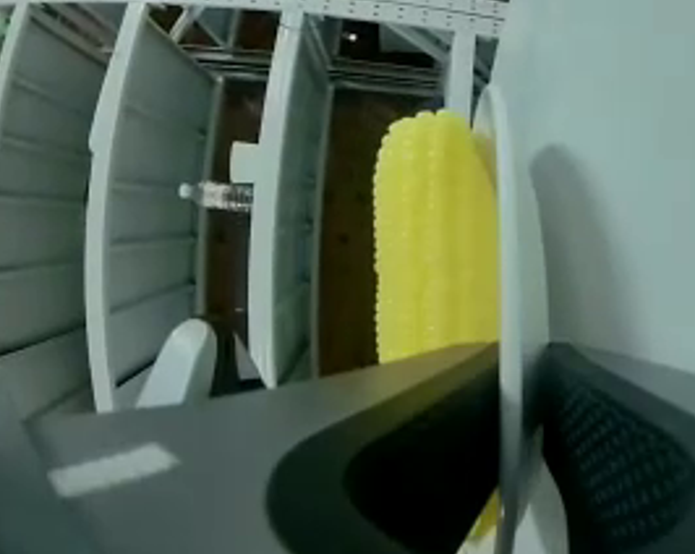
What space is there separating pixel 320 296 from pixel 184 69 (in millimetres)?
894

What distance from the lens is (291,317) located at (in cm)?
126.5

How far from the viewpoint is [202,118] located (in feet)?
4.632

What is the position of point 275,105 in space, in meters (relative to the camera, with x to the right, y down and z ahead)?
(-0.177, -0.360, 0.866)

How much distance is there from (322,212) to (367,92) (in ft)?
1.571

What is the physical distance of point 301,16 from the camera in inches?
32.49

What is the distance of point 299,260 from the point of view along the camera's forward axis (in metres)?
1.365

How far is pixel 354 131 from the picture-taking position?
1.460 meters

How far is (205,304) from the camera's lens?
5.230 feet

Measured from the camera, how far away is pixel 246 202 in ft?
3.229

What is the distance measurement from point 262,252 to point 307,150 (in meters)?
0.470

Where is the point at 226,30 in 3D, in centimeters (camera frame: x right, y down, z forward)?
(-52.5, -86.3, 138.5)

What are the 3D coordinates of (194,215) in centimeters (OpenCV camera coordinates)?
(-55.3, -19.6, 151.0)

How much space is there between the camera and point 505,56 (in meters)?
0.202

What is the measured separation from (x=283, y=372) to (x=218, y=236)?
68.4 centimetres

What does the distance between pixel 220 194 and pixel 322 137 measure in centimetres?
56.2

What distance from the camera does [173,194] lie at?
52.49 inches

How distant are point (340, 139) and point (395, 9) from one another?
0.695 m
